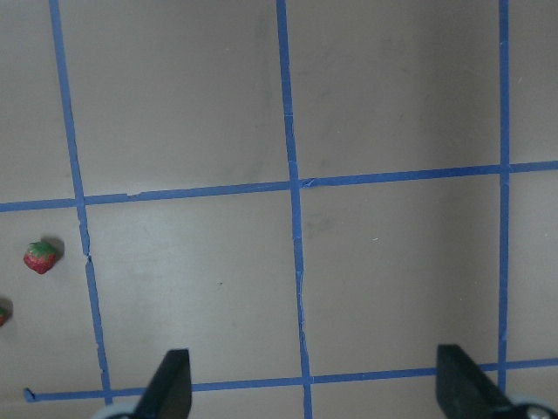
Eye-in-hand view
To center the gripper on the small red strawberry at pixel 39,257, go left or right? left
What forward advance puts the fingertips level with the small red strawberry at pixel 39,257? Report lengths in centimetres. approx. 27.6 centimetres
